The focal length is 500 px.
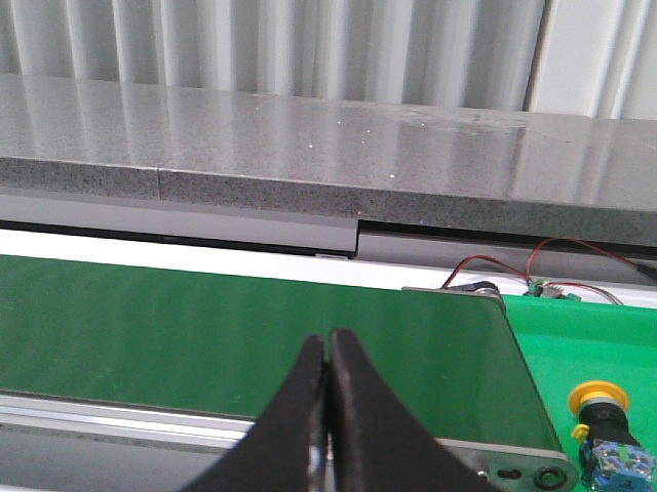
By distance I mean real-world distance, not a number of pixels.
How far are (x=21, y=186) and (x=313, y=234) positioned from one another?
1.107ft

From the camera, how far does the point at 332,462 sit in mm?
100

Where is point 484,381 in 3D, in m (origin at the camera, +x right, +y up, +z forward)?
(0.095, -0.088, 0.303)

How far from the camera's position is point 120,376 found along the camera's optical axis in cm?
29.2

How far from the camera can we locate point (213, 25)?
99.3cm

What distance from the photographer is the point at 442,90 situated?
1021mm

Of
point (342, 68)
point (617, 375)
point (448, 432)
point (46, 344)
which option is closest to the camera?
point (448, 432)

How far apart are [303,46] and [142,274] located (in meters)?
0.75

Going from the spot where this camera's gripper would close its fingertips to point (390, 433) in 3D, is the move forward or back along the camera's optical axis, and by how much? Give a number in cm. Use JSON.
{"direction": "back", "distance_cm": 4.3}

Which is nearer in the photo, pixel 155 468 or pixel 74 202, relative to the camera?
pixel 155 468

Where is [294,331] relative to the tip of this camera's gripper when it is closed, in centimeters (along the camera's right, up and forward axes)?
(-2.4, -3.4, 22.2)

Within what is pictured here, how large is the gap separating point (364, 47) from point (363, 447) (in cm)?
102.1

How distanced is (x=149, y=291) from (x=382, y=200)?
0.885 ft

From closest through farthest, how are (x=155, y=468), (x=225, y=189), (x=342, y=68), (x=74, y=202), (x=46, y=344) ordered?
1. (x=155, y=468)
2. (x=46, y=344)
3. (x=225, y=189)
4. (x=74, y=202)
5. (x=342, y=68)

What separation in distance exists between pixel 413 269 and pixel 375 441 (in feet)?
1.69

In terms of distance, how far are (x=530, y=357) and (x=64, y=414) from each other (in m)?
0.35

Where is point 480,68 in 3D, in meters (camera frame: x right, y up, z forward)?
(0.309, 0.329, 1.009)

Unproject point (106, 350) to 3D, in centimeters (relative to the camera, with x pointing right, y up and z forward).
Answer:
(-13.4, -7.1, 31.2)

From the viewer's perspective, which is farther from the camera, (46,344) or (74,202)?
(74,202)

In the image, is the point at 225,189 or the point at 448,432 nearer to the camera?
the point at 448,432

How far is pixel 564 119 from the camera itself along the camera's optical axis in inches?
38.51

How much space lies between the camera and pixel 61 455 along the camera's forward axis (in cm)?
29.1

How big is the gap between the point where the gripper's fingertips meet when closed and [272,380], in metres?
0.19

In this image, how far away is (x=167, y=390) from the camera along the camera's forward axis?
283mm

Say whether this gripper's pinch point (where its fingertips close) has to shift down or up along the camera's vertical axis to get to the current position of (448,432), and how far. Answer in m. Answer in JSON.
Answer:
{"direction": "down", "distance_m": 0.071}

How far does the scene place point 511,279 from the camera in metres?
0.56

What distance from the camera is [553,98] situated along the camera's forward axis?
1.02m
